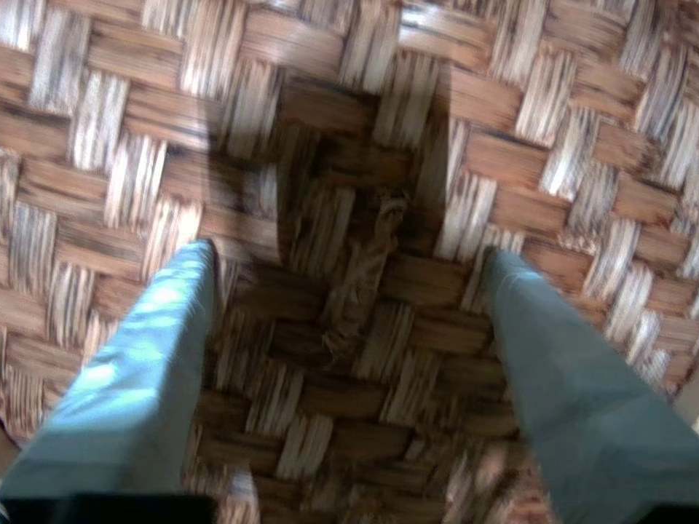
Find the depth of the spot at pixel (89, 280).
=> 12.7cm
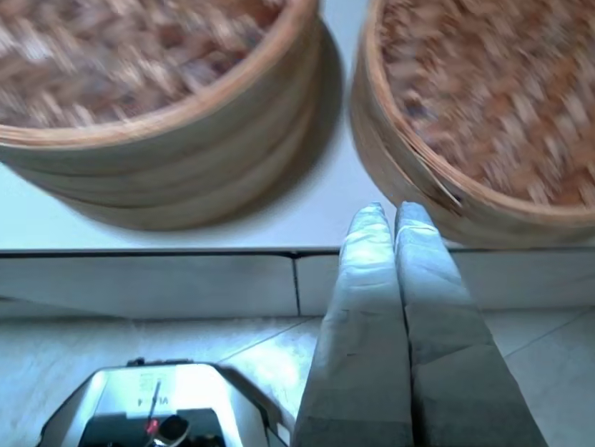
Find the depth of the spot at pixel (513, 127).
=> 30.7cm
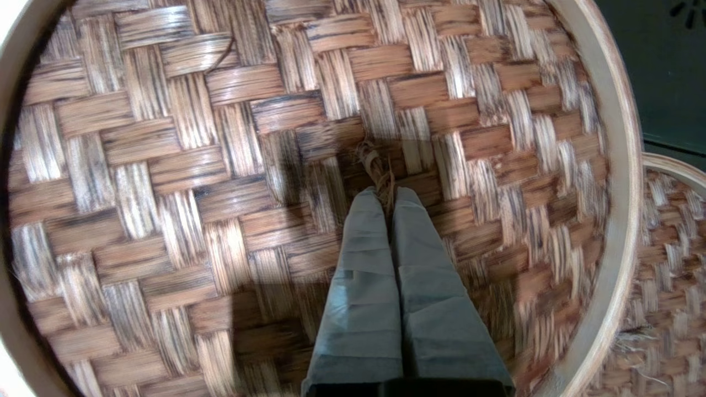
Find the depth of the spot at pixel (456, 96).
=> 17.3cm
